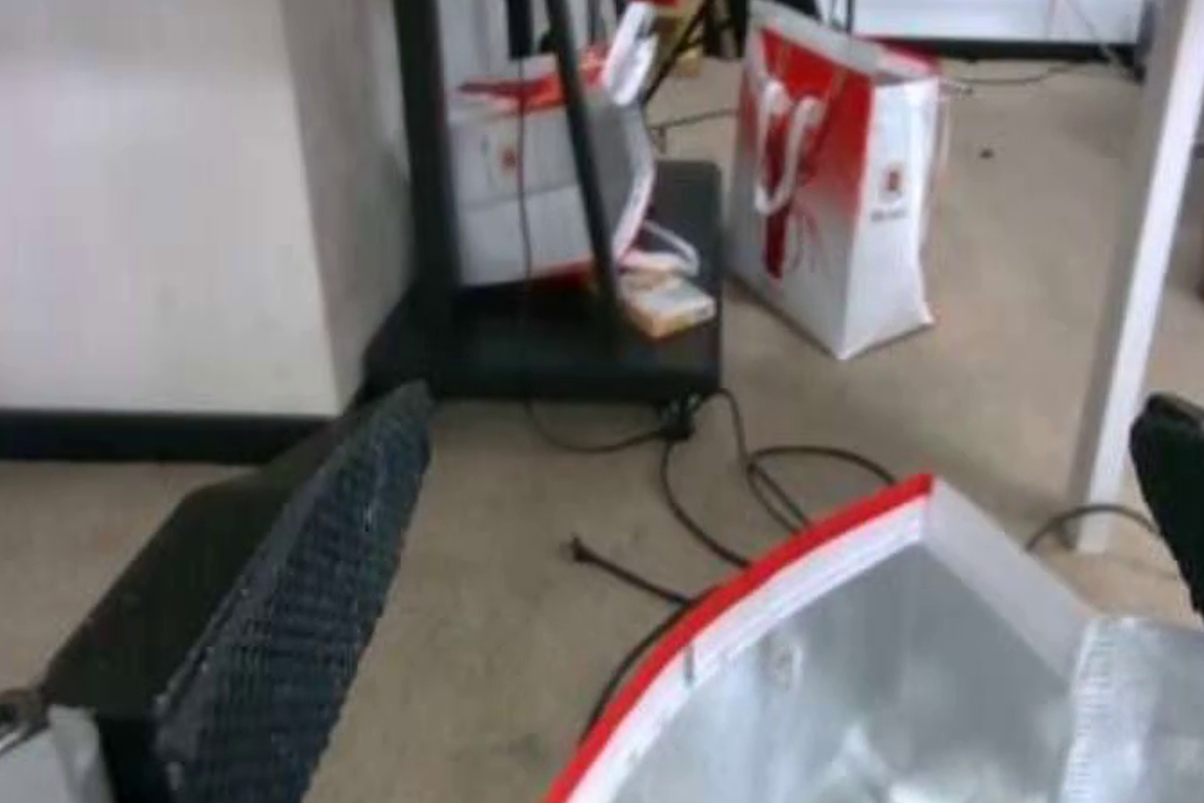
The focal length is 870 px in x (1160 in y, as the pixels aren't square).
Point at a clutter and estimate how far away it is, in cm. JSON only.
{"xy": [843, 115], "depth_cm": 111.1}
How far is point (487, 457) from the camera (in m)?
0.993
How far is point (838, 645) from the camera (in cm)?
41.1
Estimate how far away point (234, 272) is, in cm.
89.7
